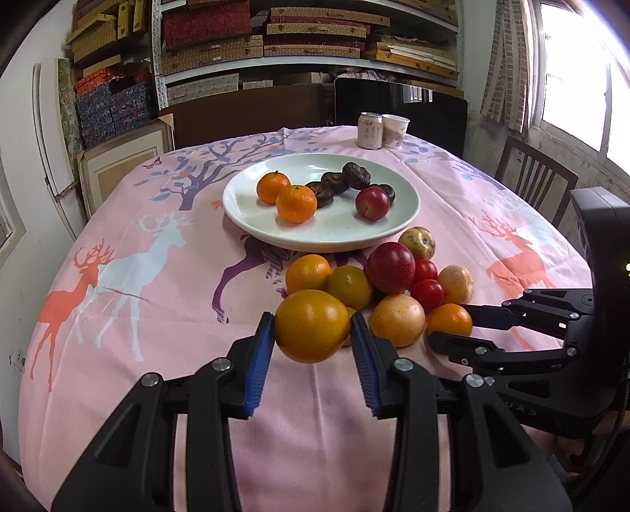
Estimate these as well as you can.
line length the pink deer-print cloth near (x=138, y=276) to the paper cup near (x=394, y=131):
60.4 cm
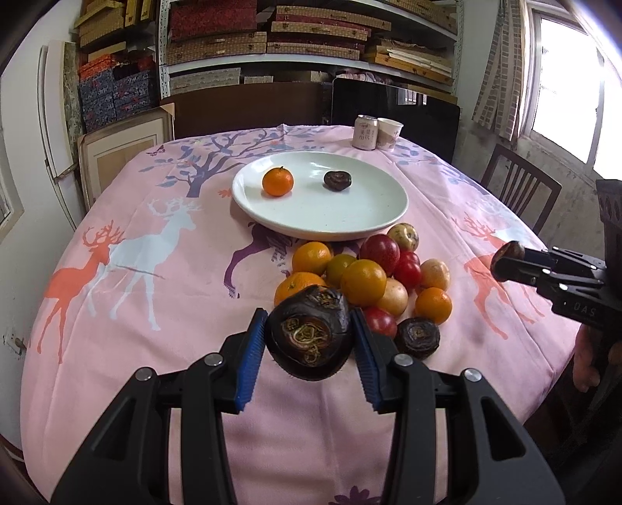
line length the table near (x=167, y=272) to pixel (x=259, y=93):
119.7 cm
